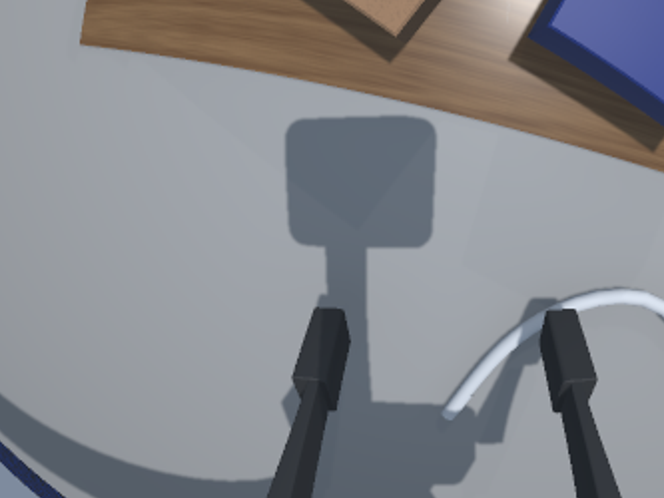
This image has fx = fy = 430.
Prompt: the depth at the spot at (228,343)?
Response: about 19.2 centimeters

Prompt: What's the camera's distance to the block at (647,42)?
Response: about 7.4 centimeters

Prompt: What's the distance to the spot at (244,4) from the camera position?
Response: about 13.1 centimeters

Prompt: Guess how far the spot at (433,188) is from the lens.
Response: about 13.8 centimeters

Prompt: Let me know the depth of the spot at (8,140).
Response: about 19.5 centimeters

Prompt: Work out which of the spot at (507,100) and the spot at (256,240) is closer to the camera.
Response: the spot at (507,100)

Prompt: what is distance between the block at (647,42) and the spot at (254,287)
Response: about 16.2 centimeters

Prompt: Is the spot at (254,287) at less than 11 centimeters from the camera?
Response: no

